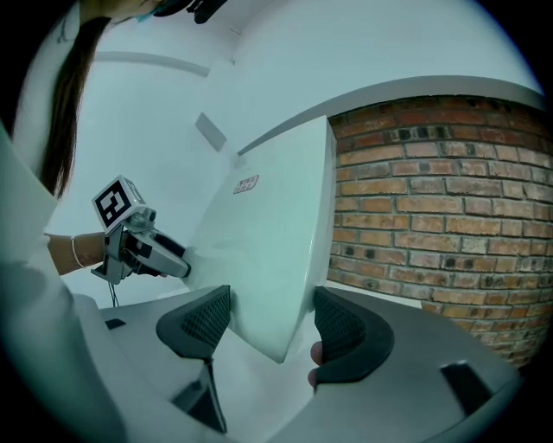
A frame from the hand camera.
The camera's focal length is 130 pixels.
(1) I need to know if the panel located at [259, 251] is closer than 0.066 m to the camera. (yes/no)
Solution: no
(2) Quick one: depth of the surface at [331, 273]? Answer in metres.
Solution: ~0.511 m
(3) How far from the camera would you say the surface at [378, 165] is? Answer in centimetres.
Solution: ~36.0 cm
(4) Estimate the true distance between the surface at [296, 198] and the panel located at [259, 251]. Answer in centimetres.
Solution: ~5.3 cm
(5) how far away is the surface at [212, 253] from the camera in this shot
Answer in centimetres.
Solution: ~13.1 cm
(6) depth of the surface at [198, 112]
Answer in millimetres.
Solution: ~564 mm
